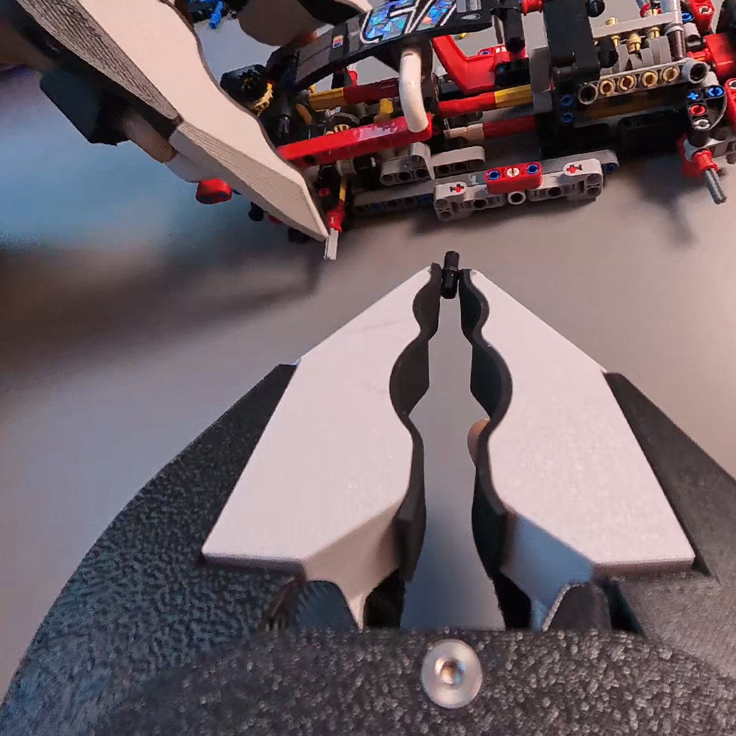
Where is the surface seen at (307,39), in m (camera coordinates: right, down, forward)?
(-0.026, -0.158, 0.235)

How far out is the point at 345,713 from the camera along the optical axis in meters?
0.051

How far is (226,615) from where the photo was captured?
0.212ft

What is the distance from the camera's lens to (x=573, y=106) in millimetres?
175

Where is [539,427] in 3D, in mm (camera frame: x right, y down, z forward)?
(29, 9, 80)

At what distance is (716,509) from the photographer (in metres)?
0.064

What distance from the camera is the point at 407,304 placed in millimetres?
114

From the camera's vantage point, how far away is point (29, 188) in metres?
0.349

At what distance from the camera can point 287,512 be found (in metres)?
0.074

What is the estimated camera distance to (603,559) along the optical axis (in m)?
0.062

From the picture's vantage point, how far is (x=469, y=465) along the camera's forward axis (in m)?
0.179

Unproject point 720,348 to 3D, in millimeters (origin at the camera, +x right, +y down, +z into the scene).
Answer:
(124, -7, 158)
